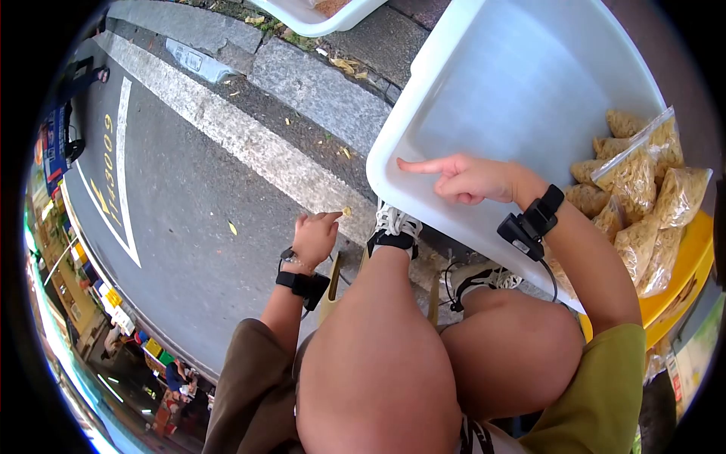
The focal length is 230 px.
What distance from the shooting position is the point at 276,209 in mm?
711

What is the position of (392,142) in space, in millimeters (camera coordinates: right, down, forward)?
(13, -96, 230)

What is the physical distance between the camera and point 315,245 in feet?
1.269

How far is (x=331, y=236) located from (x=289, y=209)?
0.359 m

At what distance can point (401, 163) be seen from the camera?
293 mm

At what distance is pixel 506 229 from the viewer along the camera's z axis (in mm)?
262

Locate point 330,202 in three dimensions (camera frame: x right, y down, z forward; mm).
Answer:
(-144, -94, 668)

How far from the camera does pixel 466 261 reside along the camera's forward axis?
730 millimetres

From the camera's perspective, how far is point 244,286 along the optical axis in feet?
3.301

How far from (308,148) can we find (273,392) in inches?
22.45

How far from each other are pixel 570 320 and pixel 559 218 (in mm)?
108

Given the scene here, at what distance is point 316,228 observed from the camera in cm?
41.3

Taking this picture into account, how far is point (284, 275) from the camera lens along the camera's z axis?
34.9 centimetres

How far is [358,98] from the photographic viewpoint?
0.356 metres

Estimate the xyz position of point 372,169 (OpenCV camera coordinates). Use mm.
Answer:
(-7, -71, 250)
